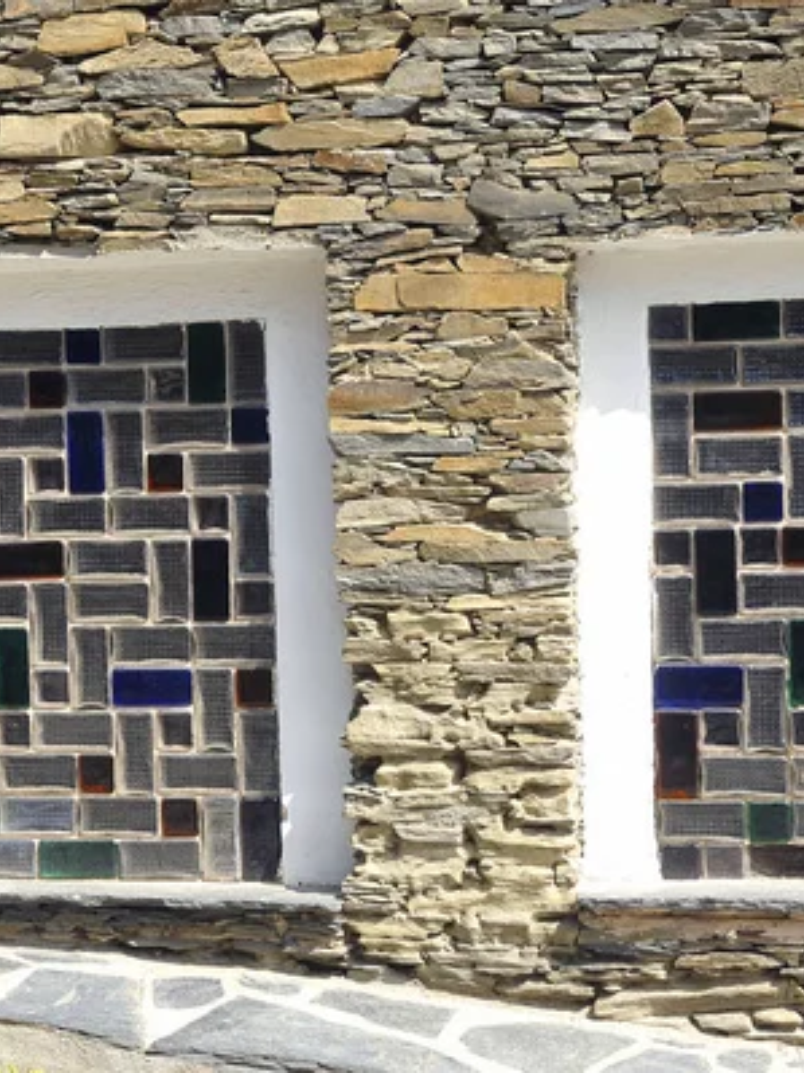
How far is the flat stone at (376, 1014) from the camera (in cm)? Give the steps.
Opposite edges: (318, 995), (445, 1024)
True size ≈ 36.4 cm
Apparent size = sqrt((445 - 318)^2 + (1024 - 995)^2) = 130 px
Focal length ≈ 1850 px
Distance = focal length * true size / apparent size = 1850 * 36.4 / 130 = 518.0 cm
